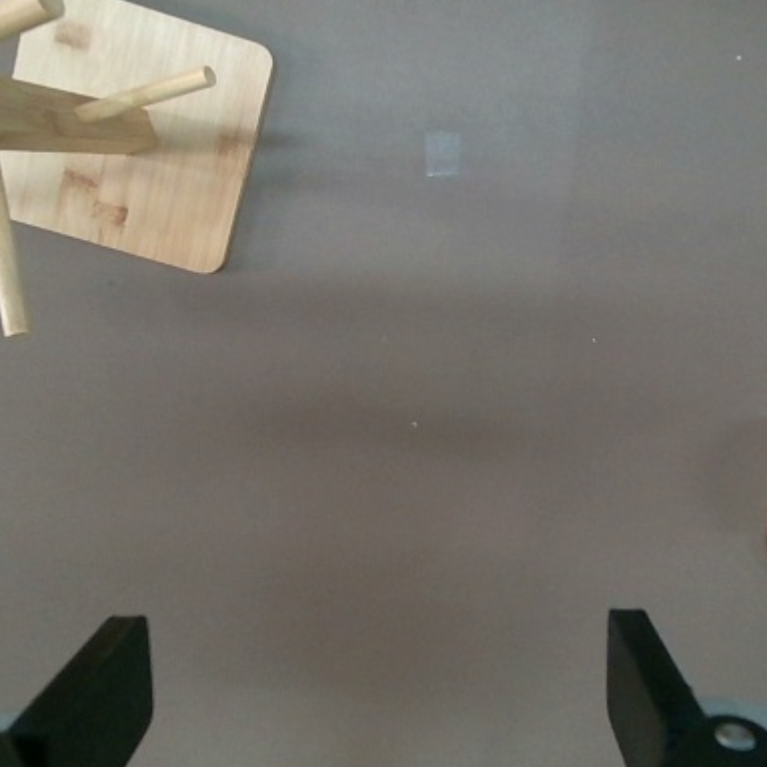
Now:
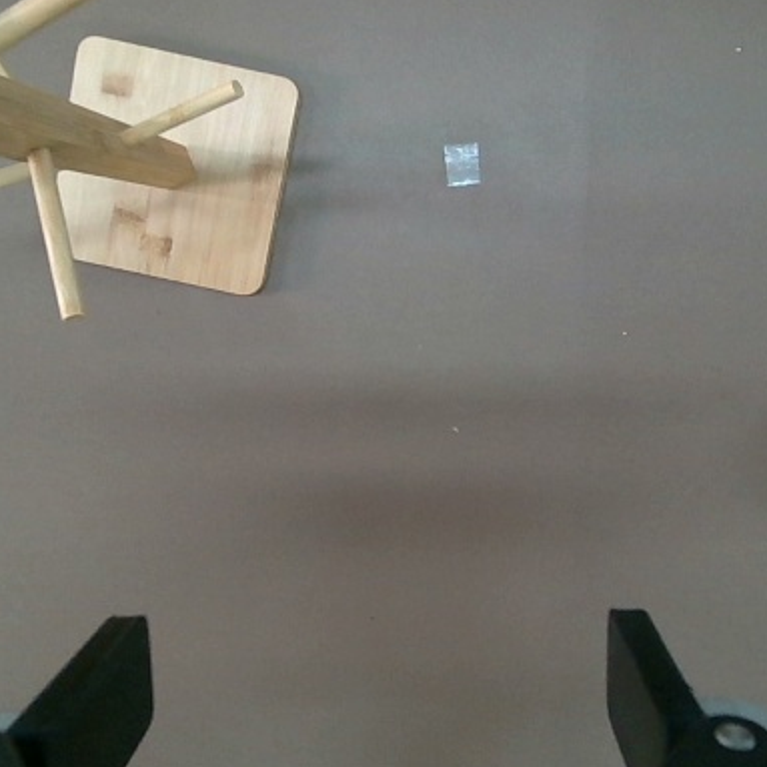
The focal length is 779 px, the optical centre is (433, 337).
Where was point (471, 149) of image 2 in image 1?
[453, 138]
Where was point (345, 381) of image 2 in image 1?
[304, 369]
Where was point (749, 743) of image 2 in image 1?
on the gripper
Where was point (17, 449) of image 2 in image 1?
out of view
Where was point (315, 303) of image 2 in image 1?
[277, 287]
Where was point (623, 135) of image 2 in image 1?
[612, 137]
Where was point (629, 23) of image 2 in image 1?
[630, 18]
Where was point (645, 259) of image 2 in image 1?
[622, 267]
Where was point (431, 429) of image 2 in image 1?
[389, 423]
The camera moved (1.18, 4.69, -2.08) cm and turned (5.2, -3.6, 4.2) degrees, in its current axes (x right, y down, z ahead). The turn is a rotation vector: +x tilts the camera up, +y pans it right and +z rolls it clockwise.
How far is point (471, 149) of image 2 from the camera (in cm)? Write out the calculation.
Same point in image 1: (453, 138)
Lens distortion: small
Without the rotation = (453, 138) rotated by (-5.2, 3.6, -4.2) degrees = (489, 209)
Parallax in y = 209 - 149 = 60 px
Pixels from centre = 209 - 337 = -128 px
Depth = (focal length * move down - pixels from centre * move ahead) / parallax = (779 * 4.69 - (-128) * (-2.08)) / 60 = (3653.51 - 266.24) / 60 = 3387.27 / 60 = 56.5 cm
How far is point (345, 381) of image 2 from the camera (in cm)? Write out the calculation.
Same point in image 1: (304, 369)
Lens distortion: small
Without the rotation = (304, 369) rotated by (-5.2, 3.6, -4.2) degrees = (358, 447)
Parallax in y = 447 - 381 = 66 px
Pixels from centre = 447 - 337 = 110 px
Depth = (focal length * move down - pixels from centre * move ahead) / parallax = (779 * 4.69 - 110 * (-2.08)) / 66 = (3653.51 - (-228.8)) / 66 = 3882.31 / 66 = 58.8 cm
